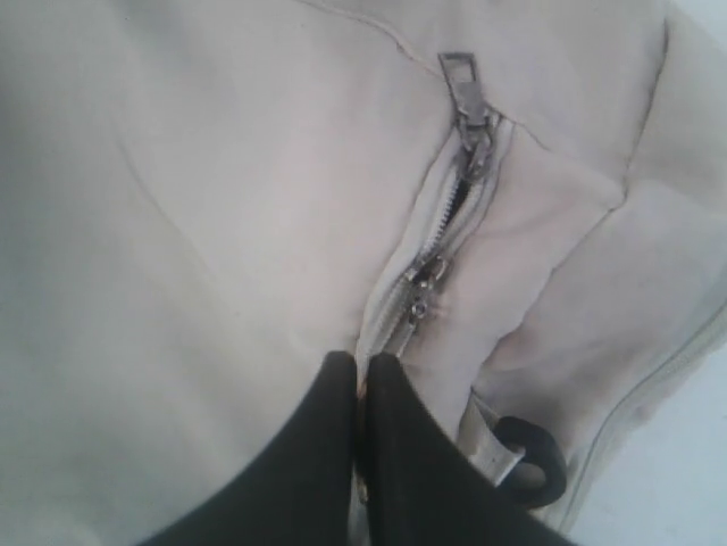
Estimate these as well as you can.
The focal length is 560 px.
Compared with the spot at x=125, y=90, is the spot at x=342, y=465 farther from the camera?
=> No.
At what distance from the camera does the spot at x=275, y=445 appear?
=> It's about 8.2 cm away.
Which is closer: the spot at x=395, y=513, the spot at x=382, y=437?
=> I'd say the spot at x=395, y=513.
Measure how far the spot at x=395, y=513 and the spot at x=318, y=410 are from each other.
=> The distance is about 2.9 cm.
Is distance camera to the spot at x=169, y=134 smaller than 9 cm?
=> No.
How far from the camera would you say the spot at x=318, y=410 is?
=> Approximately 9.1 cm.
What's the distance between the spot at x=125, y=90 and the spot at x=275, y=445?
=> Approximately 16.6 cm.
